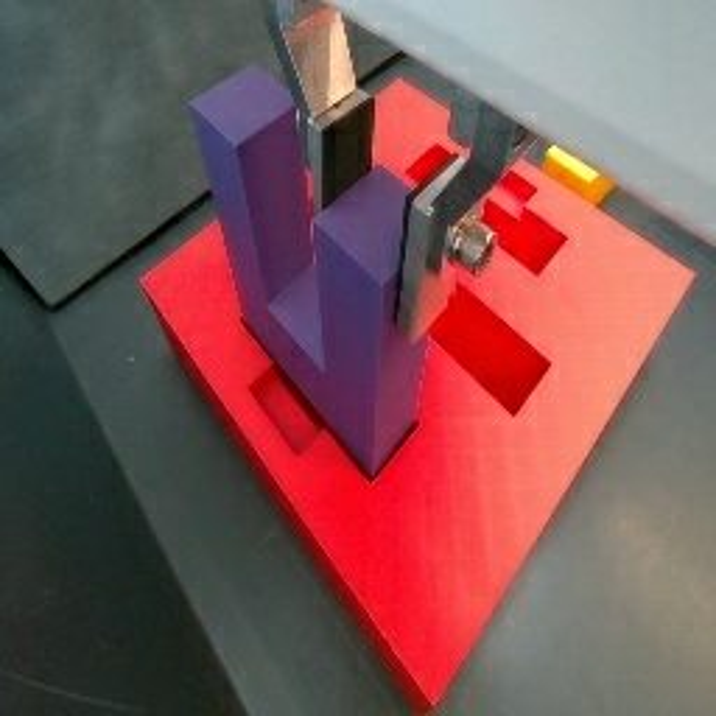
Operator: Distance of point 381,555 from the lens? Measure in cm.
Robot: In camera coordinates, point 381,555 has a depth of 18.5 cm.
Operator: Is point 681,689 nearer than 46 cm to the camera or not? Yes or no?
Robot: Yes.
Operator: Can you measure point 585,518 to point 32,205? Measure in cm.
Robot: Measured point to point, point 585,518 and point 32,205 are 39.6 cm apart.
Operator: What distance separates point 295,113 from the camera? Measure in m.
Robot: The range from the camera to point 295,113 is 0.169 m.
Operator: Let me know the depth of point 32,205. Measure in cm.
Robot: Relative to the camera, point 32,205 sits at a depth of 31.2 cm.
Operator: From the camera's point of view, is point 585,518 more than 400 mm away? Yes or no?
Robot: No.
